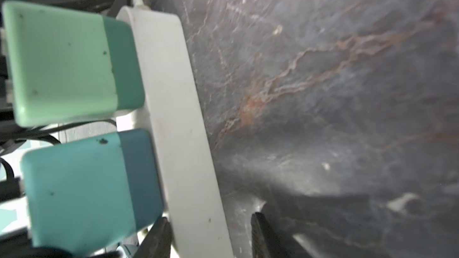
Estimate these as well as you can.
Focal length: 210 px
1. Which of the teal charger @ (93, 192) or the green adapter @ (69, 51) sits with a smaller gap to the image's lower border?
the teal charger
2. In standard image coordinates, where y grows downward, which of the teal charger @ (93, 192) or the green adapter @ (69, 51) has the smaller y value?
the green adapter
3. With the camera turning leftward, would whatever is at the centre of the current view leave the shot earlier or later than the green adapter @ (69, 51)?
earlier
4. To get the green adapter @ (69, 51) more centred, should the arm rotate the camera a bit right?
no
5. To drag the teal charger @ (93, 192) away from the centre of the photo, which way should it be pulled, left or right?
left
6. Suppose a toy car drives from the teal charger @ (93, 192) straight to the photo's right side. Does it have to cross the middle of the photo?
yes
